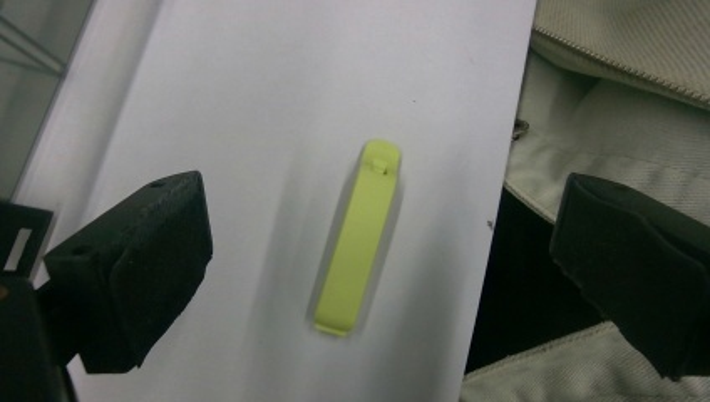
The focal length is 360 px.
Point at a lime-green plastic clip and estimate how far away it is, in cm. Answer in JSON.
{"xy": [377, 170], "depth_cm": 12.6}
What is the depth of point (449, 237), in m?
0.133
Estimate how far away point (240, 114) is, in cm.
13.1
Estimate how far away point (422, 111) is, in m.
0.138
